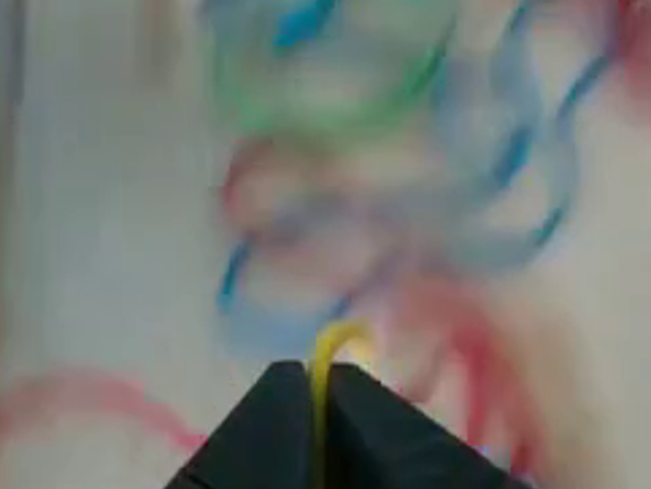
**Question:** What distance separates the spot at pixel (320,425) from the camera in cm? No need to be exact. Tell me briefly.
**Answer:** Somewhere near 9 cm.

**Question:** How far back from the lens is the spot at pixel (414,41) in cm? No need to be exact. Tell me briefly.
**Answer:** Roughly 25 cm.

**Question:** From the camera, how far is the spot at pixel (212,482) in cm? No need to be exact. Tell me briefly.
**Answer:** 7 cm.

